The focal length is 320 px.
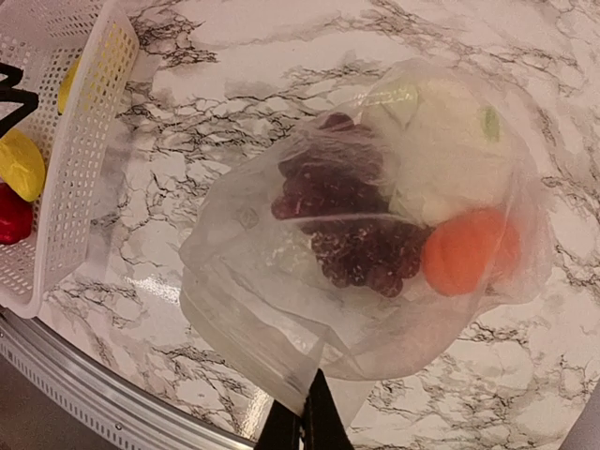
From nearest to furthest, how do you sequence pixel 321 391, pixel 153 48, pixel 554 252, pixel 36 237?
pixel 321 391 < pixel 554 252 < pixel 153 48 < pixel 36 237

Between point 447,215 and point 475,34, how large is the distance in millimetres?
194

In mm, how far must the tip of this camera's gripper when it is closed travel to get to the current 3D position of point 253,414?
267

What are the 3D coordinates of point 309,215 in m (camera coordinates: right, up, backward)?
(0.015, 0.006, -0.279)

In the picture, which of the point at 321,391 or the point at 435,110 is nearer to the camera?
the point at 321,391

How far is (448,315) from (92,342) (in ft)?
1.339

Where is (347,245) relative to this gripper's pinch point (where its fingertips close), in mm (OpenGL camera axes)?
(46, 33, -179)

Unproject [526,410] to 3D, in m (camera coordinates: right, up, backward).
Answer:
(0.268, -0.215, -0.259)

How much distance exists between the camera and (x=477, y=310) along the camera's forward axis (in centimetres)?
26.5

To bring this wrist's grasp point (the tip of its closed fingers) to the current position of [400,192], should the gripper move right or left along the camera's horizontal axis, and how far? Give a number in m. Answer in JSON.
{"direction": "right", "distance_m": 0.092}

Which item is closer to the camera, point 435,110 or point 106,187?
point 435,110

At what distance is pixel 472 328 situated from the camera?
0.882ft

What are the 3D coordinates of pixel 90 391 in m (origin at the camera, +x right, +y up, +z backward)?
(-0.277, -0.232, -0.343)

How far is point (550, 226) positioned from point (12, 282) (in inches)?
22.13

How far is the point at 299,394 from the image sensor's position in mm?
79

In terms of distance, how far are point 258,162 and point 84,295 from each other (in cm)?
26.9

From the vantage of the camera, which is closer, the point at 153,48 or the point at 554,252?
the point at 554,252

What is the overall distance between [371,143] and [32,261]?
0.401 meters

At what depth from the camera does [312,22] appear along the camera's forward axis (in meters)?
0.282

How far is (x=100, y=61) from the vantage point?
0.773ft

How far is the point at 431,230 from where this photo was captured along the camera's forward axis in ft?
0.840

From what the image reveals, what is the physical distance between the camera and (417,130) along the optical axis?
0.874 ft

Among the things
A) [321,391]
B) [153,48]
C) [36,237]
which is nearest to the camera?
[321,391]

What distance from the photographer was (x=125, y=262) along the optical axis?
12.68 inches

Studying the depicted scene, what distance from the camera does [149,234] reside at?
1.035 feet

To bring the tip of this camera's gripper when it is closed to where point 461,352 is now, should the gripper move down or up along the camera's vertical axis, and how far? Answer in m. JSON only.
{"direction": "down", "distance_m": 0.075}

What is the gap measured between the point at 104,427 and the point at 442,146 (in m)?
0.545
